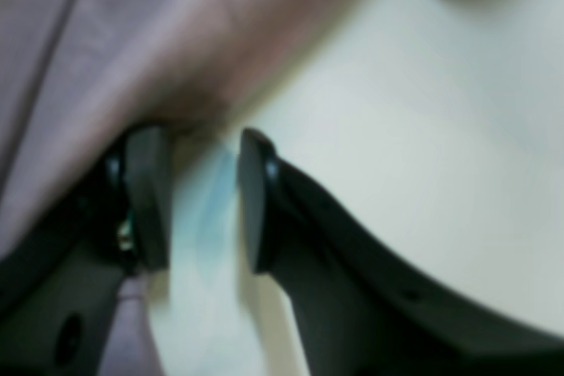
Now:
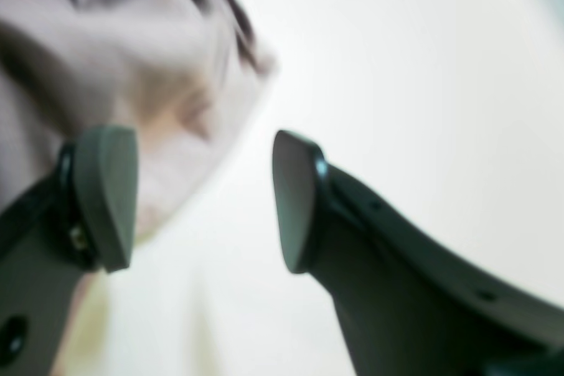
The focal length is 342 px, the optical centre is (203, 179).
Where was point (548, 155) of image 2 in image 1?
out of view
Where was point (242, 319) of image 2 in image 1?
[387, 91]
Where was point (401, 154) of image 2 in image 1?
out of view
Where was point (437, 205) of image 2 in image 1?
out of view
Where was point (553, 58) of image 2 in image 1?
out of view
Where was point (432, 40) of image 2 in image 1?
out of view
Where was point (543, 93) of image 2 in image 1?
out of view
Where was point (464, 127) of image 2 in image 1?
out of view
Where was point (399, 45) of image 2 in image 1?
out of view
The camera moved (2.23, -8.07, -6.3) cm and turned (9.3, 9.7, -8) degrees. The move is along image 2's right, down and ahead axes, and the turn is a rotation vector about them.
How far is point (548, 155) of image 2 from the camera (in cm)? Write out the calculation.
In image 1: out of view, so can't triangulate
Depth: about 27.6 cm
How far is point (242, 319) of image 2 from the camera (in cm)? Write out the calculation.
In image 1: (387, 91)
Lens distortion: small
Corrected for the turn = (387, 91) rotated by (-9.3, -9.7, 8) degrees = (321, 172)
Shift in y = 172 - 319 = -147 px
Pixels from centre = 172 - 179 = -7 px
Depth = (focal length * move down - pixels from centre * move ahead) / shift = (342 * (-8.07) - (-7) * (-6.3)) / (-147) = (-2759.94 - 44.1) / (-147) = -2804.04 / (-147) = 19.1 cm
